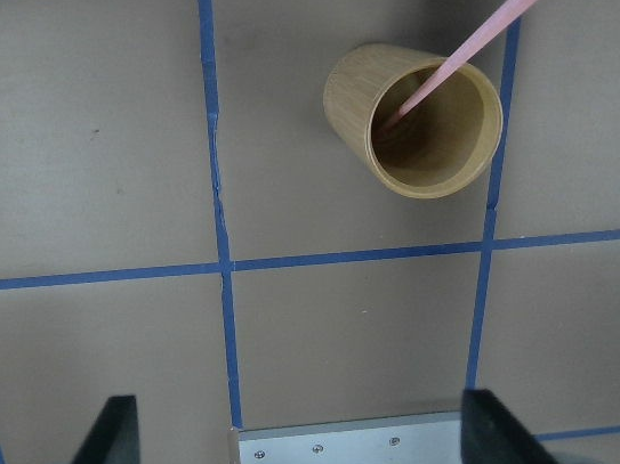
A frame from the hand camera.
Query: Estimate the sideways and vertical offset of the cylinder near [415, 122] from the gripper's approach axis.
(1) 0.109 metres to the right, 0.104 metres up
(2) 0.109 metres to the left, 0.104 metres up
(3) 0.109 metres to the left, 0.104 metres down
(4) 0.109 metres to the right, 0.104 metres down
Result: (1)
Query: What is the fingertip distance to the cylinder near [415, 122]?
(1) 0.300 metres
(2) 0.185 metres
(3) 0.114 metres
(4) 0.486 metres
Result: (1)
